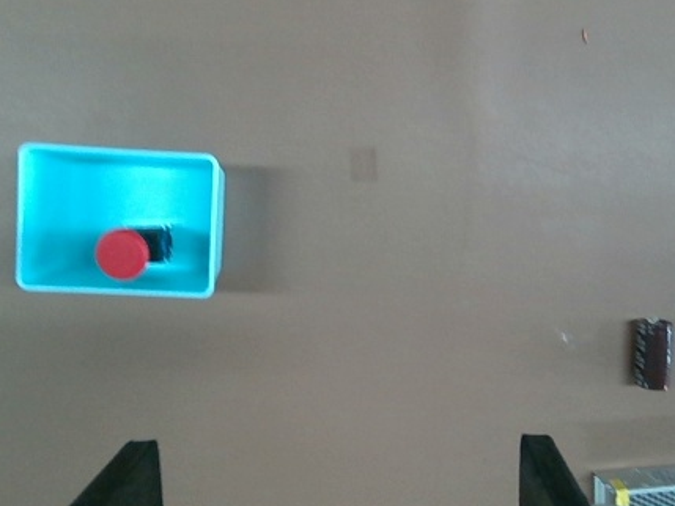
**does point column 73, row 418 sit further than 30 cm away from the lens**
Yes

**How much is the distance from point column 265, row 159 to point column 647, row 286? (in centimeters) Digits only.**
37.3

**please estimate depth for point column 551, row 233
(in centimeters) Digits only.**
54.8

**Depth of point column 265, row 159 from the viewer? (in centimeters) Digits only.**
53.7

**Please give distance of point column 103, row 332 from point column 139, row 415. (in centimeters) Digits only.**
8.1

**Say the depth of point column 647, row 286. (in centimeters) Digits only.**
55.6

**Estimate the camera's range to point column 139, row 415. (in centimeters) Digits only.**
56.2

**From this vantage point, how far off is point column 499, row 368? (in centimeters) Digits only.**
56.2

